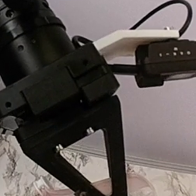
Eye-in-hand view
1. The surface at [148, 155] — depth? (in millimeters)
786 mm
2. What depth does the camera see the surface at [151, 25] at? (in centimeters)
60.0 cm
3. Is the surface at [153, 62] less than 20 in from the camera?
yes
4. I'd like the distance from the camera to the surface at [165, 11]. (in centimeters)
58.4 cm
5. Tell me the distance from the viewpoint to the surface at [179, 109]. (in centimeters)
71.3 cm
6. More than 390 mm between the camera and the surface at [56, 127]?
no
